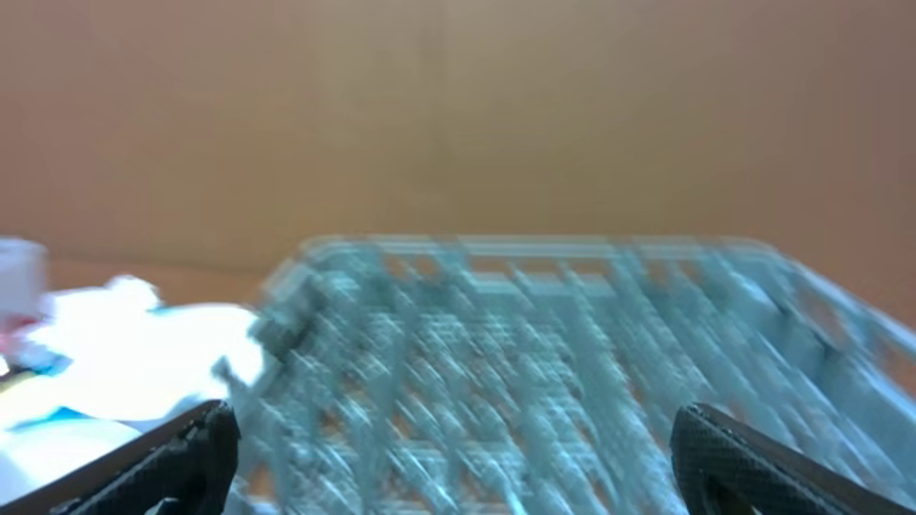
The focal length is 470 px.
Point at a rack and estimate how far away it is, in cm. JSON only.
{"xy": [557, 374], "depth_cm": 43.7}
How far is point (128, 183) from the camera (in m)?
0.71
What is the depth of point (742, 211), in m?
0.55
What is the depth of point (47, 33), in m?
0.64
